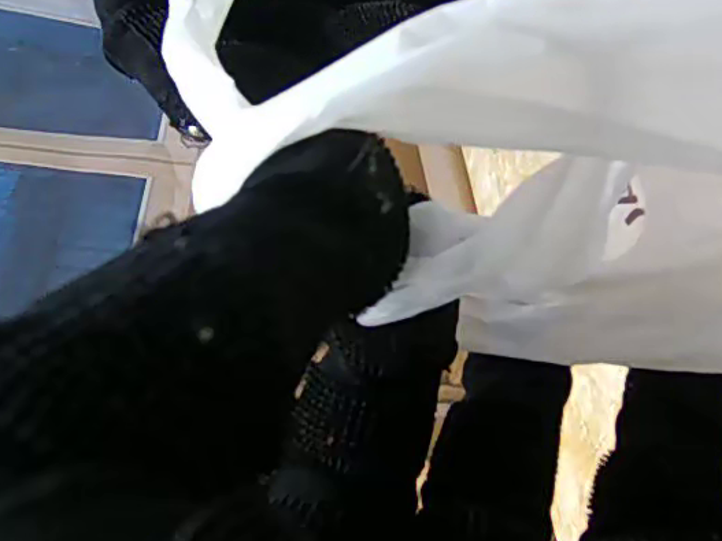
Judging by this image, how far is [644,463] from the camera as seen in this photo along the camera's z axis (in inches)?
4.78

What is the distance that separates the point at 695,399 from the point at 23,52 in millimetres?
883

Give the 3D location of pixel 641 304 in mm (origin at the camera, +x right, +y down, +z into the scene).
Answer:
(44, 5, 116)

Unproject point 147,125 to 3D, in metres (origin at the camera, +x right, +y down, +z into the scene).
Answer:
(-0.223, -0.154, 0.798)

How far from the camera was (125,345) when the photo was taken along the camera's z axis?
0.06 meters

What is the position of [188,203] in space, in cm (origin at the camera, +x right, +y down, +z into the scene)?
(-16.3, -6.5, 72.3)

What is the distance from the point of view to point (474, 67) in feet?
0.30

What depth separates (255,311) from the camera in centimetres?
7.2

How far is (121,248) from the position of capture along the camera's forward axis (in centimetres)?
66.3

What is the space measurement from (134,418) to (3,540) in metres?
0.01

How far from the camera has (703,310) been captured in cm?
11.5

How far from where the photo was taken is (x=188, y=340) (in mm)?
66

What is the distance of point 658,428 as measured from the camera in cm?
12.5

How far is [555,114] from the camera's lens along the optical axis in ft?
0.32
